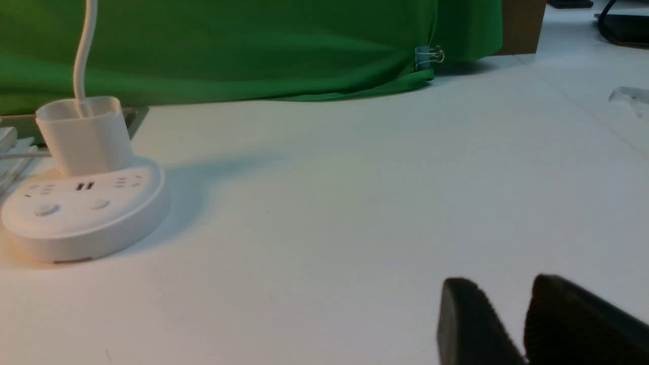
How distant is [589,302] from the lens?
102 mm

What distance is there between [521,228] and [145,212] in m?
0.314

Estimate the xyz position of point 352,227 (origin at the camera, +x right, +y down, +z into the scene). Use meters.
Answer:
(0.024, 0.035, 0.394)

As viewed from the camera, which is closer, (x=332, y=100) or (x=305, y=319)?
(x=305, y=319)

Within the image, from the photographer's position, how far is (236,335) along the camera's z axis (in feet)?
0.991

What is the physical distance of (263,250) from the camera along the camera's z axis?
0.373 meters

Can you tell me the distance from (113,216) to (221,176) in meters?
0.128

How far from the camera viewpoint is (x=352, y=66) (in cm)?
64.0

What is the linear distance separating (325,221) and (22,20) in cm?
47.6

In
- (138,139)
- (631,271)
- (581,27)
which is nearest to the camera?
(631,271)

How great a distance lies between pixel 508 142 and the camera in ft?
1.677

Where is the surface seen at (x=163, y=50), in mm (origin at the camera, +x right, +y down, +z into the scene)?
(-210, -178, 602)

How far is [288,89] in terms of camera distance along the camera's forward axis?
64.1cm

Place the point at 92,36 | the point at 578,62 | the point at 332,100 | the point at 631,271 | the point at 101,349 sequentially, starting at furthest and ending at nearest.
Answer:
the point at 578,62 > the point at 332,100 > the point at 92,36 > the point at 631,271 > the point at 101,349

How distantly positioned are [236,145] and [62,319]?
0.266m

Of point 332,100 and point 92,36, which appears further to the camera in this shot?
point 332,100

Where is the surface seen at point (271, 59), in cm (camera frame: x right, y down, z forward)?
(-7.2, -17.3, 62.2)

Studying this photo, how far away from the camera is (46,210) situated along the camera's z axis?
37.4 centimetres

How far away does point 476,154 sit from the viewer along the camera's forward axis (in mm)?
492

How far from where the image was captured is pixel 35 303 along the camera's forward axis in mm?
332

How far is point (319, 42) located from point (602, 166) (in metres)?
0.366

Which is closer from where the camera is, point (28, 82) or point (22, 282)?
point (22, 282)
